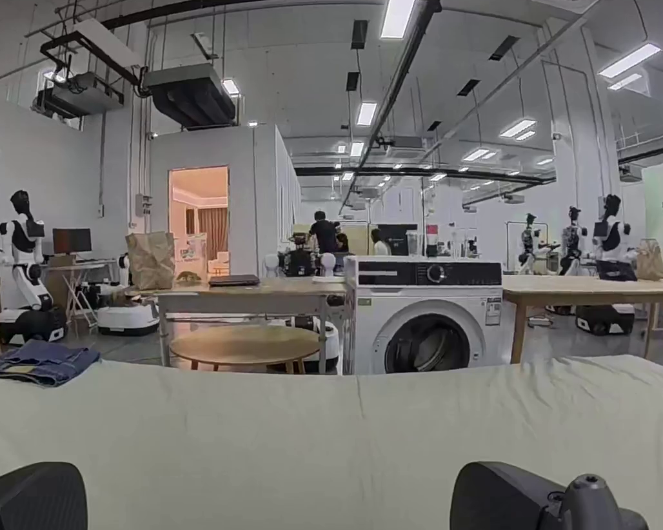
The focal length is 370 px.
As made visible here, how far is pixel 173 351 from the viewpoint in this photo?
5.123 feet

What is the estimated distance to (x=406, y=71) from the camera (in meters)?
5.296

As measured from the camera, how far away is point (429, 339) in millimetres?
1515

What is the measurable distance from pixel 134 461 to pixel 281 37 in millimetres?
7793

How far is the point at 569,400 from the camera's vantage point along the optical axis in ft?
2.202

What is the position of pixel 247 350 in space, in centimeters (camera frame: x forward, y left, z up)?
(159.1, 37.4, -38.6)

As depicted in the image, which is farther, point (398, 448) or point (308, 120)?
point (308, 120)

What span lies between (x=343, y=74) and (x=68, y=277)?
7552 mm

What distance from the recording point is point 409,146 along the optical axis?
8521mm

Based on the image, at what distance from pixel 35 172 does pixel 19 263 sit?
2.197 m

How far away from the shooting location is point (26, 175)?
378.1cm

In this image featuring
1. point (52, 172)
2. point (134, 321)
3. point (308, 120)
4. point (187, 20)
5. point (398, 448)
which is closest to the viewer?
point (398, 448)

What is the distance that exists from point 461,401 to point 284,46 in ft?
25.838

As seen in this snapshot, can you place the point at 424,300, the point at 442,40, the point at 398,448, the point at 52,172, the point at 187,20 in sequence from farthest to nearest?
1. the point at 442,40
2. the point at 187,20
3. the point at 52,172
4. the point at 424,300
5. the point at 398,448

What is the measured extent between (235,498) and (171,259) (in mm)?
1219

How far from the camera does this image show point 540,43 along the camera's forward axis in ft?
19.195

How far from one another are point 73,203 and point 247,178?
2984 millimetres

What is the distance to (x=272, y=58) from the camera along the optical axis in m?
7.262

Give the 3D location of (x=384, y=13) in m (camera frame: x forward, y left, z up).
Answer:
(3.500, -0.694, 2.773)

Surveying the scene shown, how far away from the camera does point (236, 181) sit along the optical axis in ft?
20.236

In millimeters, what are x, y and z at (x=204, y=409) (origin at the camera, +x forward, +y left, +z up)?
(651, 244, -284)

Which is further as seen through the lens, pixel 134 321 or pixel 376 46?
pixel 376 46

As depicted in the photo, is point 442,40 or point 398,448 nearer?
point 398,448
